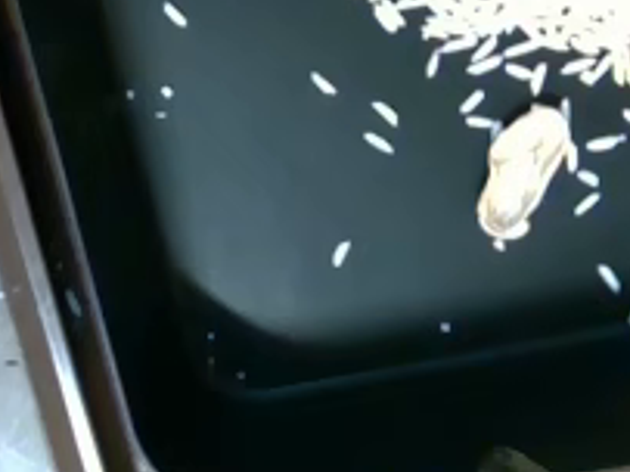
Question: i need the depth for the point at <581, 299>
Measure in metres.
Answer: Approximately 0.232 m.

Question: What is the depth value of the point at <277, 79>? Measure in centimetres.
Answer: The point at <277, 79> sits about 21.7 cm away.

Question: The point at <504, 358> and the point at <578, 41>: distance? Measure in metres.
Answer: About 0.068 m apart.

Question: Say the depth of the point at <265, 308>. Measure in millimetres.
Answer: About 229 mm.

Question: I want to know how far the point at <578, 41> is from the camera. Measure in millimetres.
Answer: About 218 mm.

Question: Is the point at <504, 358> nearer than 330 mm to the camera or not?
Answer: Yes.

